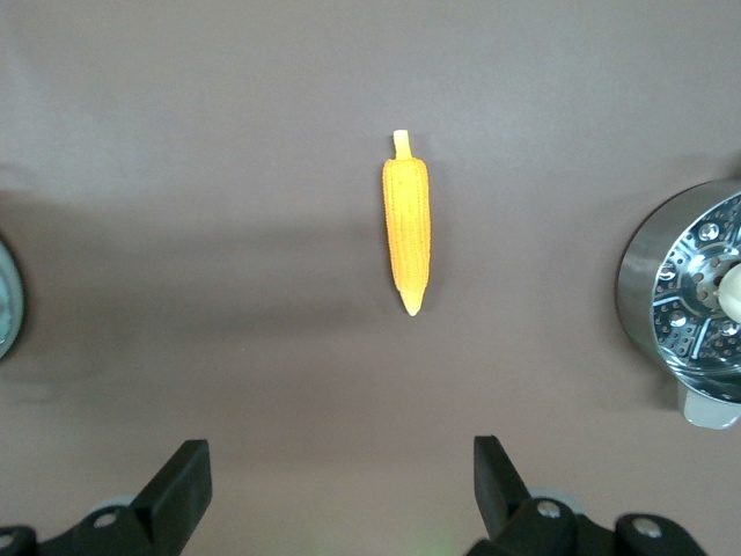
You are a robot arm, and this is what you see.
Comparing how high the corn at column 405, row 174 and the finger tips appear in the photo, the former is higher.
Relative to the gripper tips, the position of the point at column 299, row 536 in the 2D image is lower.
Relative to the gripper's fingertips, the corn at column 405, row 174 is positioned 0.049 m to the right, 0.136 m up and 0.339 m forward.
